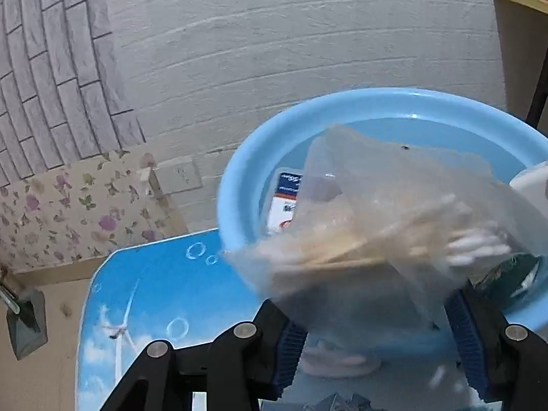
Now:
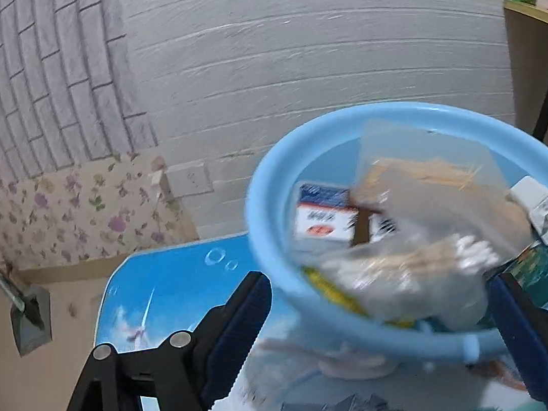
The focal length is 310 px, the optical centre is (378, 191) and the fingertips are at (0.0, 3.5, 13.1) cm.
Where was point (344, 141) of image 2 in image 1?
[324, 128]
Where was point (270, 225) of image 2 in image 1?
[241, 215]
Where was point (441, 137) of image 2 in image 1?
[424, 123]
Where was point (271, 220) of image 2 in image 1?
[244, 210]
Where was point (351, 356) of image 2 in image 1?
[330, 353]
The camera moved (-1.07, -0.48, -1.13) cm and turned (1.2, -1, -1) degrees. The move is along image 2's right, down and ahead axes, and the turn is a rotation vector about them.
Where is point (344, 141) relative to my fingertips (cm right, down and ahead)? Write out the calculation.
In image 1: (324, 128)
Lens distortion: too large to triangulate
Depth ≈ 28.6 cm
Right of the camera = (x - centre x) * depth / focal length = (344 - 378) * 28.6 / 310 = -3.1 cm
Down from the camera = (y - centre y) * depth / focal length = (141 - 191) * 28.6 / 310 = -4.6 cm
From the fingertips = (right, down, depth) - fingertips = (-3.1, -4.6, 28.6) - (0.0, 3.5, 13.1) = (-3.1, -8.1, 15.5) cm
Between the fingers? no
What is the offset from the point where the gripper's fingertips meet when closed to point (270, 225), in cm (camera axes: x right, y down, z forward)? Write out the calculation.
In image 1: (241, 215)
Lens distortion: too large to triangulate
Depth ≈ 17.9 cm
Right of the camera ≈ -6.6 cm
Down from the camera ≈ 2.1 cm
From the fingertips = (right, down, depth) - fingertips = (-6.6, 2.1, 17.9) - (0.0, 3.5, 13.1) = (-6.6, -1.4, 4.8) cm
Between the fingers? no
